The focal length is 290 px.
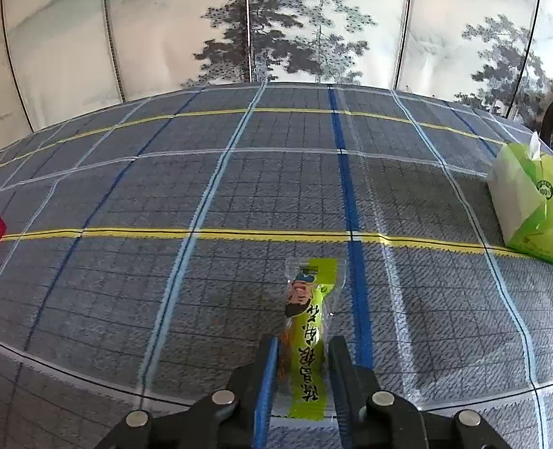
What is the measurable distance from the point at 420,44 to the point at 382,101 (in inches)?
25.36

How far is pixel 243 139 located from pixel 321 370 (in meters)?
0.232

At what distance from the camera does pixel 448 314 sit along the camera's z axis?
0.130 metres

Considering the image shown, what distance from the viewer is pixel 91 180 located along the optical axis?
0.254 meters

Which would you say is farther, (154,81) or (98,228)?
(154,81)

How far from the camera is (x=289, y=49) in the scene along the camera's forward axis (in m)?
0.769

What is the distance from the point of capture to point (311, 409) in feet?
0.318

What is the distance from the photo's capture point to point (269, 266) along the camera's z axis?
16.1 cm

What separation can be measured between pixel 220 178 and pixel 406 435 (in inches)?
8.41

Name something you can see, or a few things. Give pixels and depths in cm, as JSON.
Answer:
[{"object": "green-yellow snack stick", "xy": [307, 317], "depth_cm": 11.7}]

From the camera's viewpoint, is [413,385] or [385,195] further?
[385,195]

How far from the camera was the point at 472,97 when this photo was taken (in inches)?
31.91

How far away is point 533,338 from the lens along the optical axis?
0.109 m

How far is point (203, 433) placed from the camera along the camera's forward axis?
5.7cm

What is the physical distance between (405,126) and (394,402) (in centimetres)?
32.2

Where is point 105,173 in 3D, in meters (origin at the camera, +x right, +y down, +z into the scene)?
(-0.178, -0.058, 0.257)

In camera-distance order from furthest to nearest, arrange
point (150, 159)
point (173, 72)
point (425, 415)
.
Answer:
point (173, 72) > point (150, 159) > point (425, 415)

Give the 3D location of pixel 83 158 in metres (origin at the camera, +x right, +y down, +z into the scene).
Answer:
(-0.245, -0.093, 0.299)
